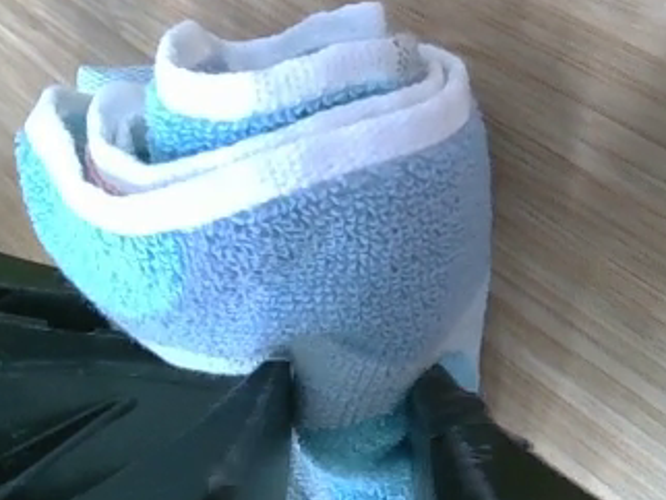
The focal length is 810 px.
<question>Where along the depth axis is point <32, 306>, counting from the camera? Tell me briefly.</question>
<answer>Close to 17.1 centimetres.</answer>
<question>Please tell me the depth of point <294, 333> as seen from the camera. Answer in a sentence.</question>
<answer>That's 12.4 centimetres.</answer>
<question>Please verify whether the lens is less than 8.4 centimetres from point <344, 405>.</question>
<answer>no</answer>
